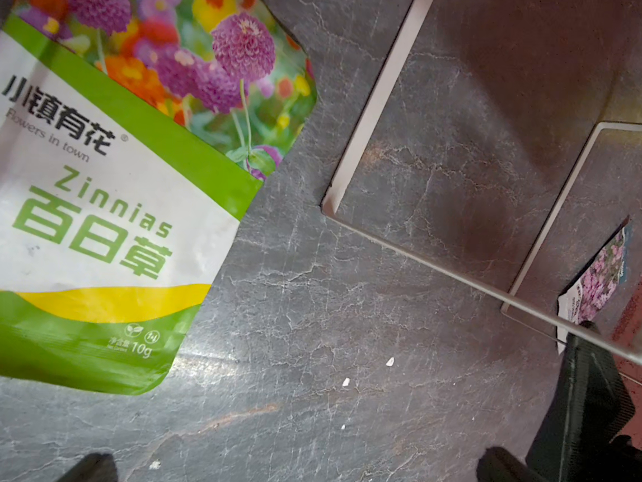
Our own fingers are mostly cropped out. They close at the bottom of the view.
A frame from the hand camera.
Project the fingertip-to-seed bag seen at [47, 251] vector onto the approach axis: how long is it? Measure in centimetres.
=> 6.9 cm
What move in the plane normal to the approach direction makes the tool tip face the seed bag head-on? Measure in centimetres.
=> left: 9.6 cm; up: 2.3 cm
